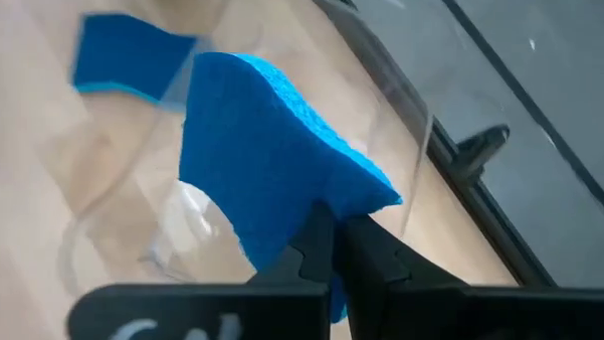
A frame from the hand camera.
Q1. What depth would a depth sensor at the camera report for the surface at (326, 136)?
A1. About 105 mm.

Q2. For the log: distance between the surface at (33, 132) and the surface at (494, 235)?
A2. Around 412 mm, point to point.

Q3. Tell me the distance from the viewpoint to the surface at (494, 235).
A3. It's about 315 mm away.

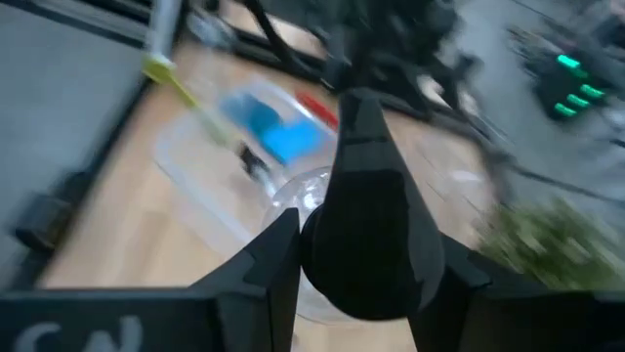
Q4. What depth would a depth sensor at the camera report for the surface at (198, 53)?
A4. About 619 mm.

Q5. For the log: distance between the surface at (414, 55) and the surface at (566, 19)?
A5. Around 4602 mm, point to point.

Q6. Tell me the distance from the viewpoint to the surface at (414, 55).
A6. It's about 487 mm away.

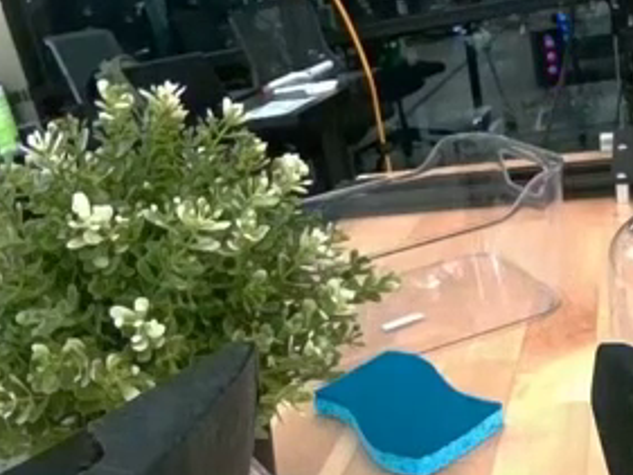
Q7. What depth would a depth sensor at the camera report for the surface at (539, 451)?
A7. About 373 mm.

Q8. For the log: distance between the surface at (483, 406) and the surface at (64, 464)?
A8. Around 365 mm, point to point.

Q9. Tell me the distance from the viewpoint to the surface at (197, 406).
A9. It's about 80 mm away.

